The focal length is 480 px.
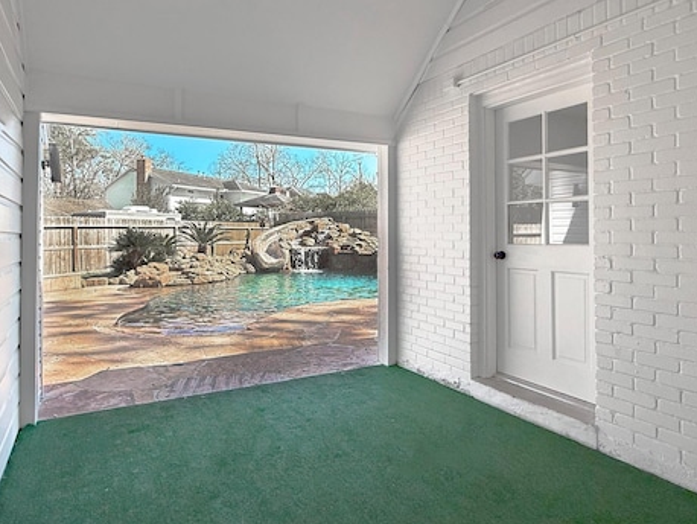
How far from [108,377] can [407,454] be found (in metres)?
2.96

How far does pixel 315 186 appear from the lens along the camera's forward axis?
289 inches

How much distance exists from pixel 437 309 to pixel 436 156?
50.9 inches

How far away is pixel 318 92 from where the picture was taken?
4.04m

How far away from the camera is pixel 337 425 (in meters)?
3.08

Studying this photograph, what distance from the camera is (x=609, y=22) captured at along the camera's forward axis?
266 cm

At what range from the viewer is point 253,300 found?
6765mm

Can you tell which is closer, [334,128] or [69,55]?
[69,55]

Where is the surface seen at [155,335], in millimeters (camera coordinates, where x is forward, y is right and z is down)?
(5522, -2184, 847)

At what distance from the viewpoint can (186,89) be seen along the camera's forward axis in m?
3.66

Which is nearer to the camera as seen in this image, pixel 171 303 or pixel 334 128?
pixel 334 128

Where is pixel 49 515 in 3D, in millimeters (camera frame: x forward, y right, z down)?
(2111, -1308, 1113)

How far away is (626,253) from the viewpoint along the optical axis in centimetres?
256

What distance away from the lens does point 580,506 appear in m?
2.08

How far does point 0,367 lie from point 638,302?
331 centimetres

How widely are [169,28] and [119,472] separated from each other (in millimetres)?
2725

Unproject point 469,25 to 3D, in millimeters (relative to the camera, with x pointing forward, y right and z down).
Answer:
(3663, 914, -1774)

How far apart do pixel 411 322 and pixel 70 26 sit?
130 inches

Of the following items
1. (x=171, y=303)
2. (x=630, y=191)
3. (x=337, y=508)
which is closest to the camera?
(x=337, y=508)

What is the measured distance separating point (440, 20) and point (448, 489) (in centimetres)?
337

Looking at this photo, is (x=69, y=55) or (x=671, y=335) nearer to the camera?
(x=671, y=335)

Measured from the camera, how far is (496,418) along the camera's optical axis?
3.16 meters

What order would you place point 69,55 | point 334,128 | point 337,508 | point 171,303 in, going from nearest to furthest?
point 337,508, point 69,55, point 334,128, point 171,303
